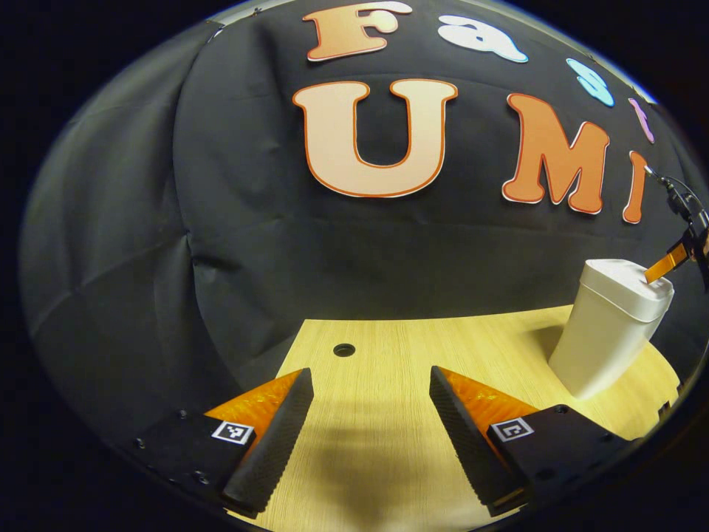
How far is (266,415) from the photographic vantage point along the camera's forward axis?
0.281 ft

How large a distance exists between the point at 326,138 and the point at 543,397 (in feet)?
2.560

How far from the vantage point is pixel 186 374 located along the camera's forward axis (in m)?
0.359

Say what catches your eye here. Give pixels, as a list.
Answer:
- wooden desktop (385, 458)
- white garbage bin (605, 333)

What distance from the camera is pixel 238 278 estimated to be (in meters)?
0.486

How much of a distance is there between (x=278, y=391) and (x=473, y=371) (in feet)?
1.663

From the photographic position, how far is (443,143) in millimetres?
383

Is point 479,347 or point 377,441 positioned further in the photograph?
point 479,347

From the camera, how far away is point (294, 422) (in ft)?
0.323

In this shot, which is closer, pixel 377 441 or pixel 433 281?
pixel 377 441

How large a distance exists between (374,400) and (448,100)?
71.2 centimetres

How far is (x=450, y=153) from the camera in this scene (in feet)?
1.287

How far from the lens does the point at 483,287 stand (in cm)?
55.4

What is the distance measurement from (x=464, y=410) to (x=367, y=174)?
452 mm

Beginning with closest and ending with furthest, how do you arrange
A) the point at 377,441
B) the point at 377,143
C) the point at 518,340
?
the point at 377,441
the point at 377,143
the point at 518,340

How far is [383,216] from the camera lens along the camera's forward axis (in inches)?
19.06

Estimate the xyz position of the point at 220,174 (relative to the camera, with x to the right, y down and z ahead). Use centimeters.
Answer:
(-26.5, -20.3, 37.8)

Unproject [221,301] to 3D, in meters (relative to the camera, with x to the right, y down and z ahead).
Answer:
(-0.299, 0.087, 0.467)
